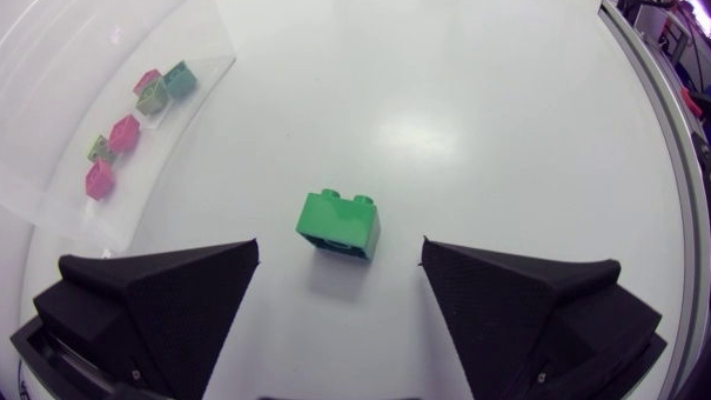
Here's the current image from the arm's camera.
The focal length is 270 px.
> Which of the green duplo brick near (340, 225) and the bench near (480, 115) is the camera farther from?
The bench
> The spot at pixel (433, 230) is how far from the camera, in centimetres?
13.6 centimetres
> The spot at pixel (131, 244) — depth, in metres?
0.162 metres
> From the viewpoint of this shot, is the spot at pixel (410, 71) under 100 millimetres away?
No
